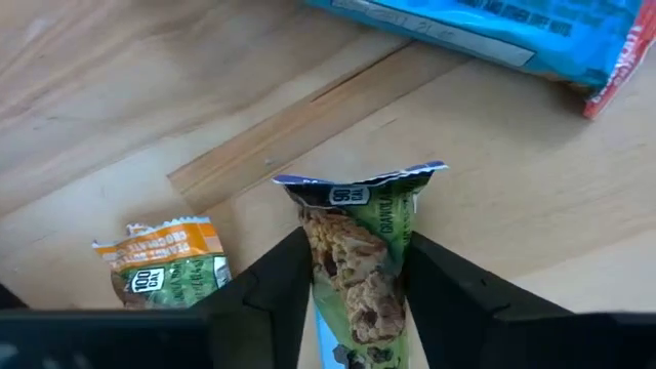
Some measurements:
What's the range from the camera to point x=356, y=69? Answer in a sentence.
Answer:
It's 8.8 cm away.
Along the camera's depth axis, how much farther is point x=170, y=222 than point x=249, y=24? Tell me briefly.
Answer:
Roughly 2.2 cm.
Tell me the distance from the viewpoint to point x=101, y=212. Tell me briefly.
Answer:
About 10.9 cm.
I want to know how far point x=163, y=110 is from the camera. Tell me briefly.
Answer:
Maybe 9.4 cm.
Can you tell how far point x=150, y=73 is from the camera? Tell me briefly.
Answer:
Around 8.9 cm.
Depth of point x=502, y=129 from the viewer? Answer in a sentence.
Answer:
That's 9.4 cm.
